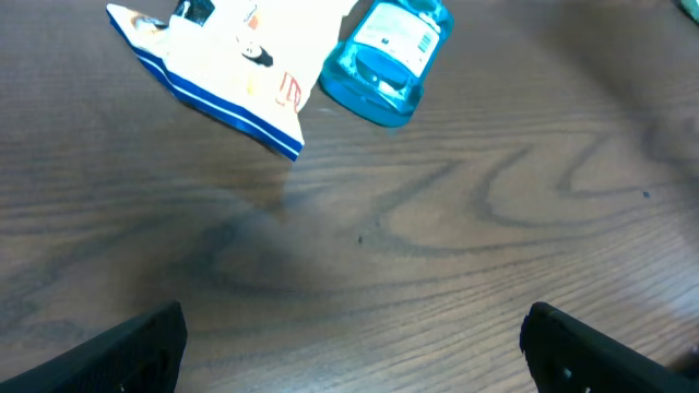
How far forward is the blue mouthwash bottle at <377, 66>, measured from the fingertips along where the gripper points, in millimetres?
Around 205 millimetres forward.
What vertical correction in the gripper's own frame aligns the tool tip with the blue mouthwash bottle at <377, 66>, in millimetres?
Move 44 millimetres up.
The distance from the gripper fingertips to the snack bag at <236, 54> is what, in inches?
It's 6.8 inches.
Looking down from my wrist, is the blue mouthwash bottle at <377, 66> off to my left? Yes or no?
no
